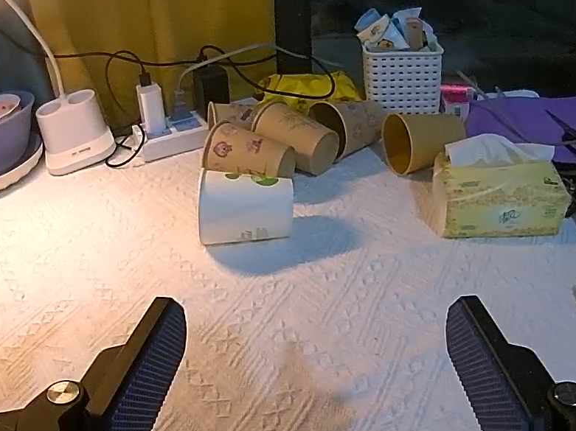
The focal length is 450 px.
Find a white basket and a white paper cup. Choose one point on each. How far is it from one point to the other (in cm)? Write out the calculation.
White basket: pixel (401, 79), depth ≈ 55.3 cm
White paper cup: pixel (237, 206), depth ≈ 37.8 cm
Offset in the image plane ≈ 22.8 cm
Depth offset = 55.3 − 37.8 = 17.5 cm
Straight-line distance = √(offset in the image plane² + depth offset²) = √(22.8² + 17.5²) = 28.7 cm
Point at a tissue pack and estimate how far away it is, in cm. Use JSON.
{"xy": [483, 200], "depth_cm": 37.9}
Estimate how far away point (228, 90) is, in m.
0.604
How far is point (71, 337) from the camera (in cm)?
30.7
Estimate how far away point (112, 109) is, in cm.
59.5
